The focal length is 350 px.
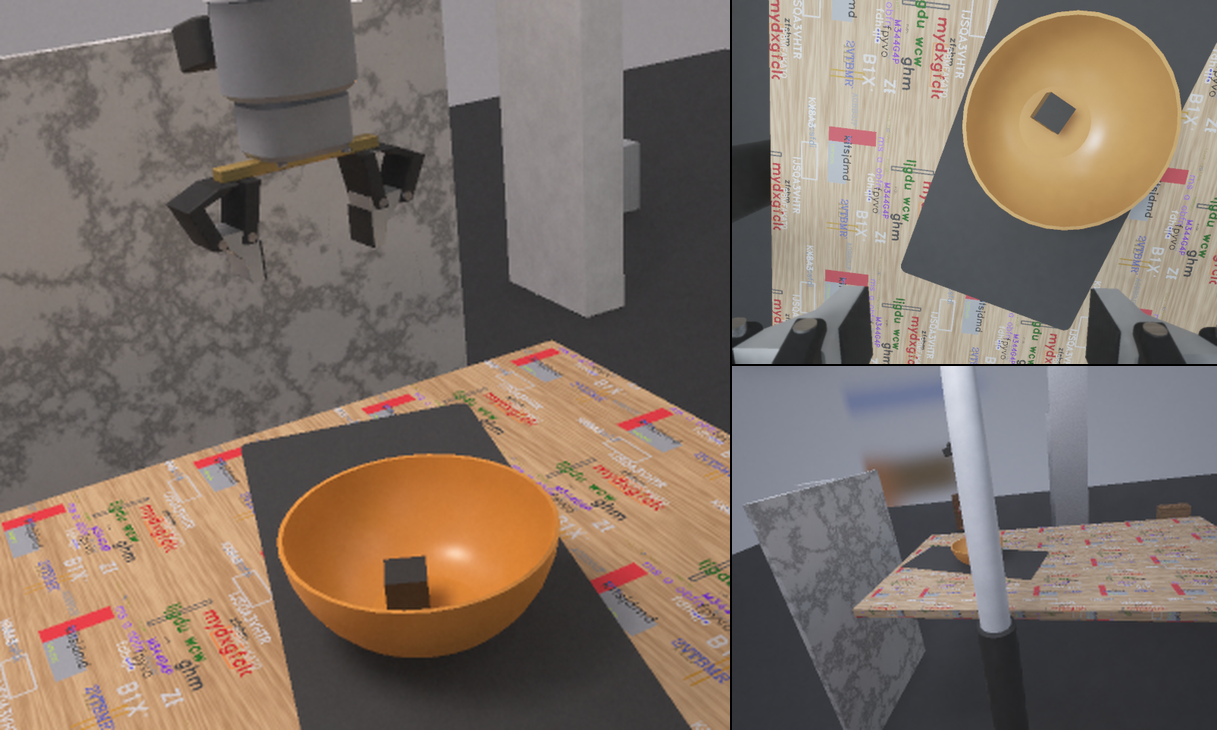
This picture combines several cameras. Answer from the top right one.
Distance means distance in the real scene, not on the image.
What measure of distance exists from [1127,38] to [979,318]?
32.5 centimetres

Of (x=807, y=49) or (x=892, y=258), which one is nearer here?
(x=807, y=49)

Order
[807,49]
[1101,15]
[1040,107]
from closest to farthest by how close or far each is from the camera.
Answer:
[1101,15], [1040,107], [807,49]

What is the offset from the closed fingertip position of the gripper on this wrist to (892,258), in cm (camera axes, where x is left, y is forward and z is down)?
(9.4, 29.8, 4.8)

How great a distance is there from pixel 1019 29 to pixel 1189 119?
0.204m

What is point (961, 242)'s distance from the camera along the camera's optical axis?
387mm

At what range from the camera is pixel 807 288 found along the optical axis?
0.406 m

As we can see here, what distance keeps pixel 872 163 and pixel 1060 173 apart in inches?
7.73

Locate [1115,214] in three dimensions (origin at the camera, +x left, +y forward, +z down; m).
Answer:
(-0.123, 0.303, 0.028)

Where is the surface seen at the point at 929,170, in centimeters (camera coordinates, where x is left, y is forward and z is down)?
(4.9, 37.1, -1.2)

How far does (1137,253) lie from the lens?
15.12 inches

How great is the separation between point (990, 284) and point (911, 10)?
0.299m

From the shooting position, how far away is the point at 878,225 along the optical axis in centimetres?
38.6

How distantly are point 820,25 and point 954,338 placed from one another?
1.210 feet

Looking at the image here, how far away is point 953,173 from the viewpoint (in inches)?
14.58

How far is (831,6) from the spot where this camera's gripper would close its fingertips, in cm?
34.8

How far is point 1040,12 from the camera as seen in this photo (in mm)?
333

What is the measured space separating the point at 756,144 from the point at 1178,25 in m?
0.514

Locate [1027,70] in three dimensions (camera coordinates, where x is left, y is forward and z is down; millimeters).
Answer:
(-50, 330, -106)

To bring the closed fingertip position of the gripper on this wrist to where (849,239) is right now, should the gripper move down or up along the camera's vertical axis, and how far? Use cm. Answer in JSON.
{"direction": "down", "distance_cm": 2.6}

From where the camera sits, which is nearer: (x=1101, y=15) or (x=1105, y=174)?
(x=1101, y=15)

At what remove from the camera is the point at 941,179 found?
1.222ft

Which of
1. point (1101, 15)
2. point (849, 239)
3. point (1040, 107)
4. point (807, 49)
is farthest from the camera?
point (849, 239)

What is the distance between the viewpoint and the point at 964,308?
40.5 centimetres

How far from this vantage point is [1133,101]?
322 millimetres

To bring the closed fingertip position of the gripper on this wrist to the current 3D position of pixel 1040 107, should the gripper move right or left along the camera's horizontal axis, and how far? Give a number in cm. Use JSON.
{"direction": "right", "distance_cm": 5.9}

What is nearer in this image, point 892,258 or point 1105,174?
point 1105,174
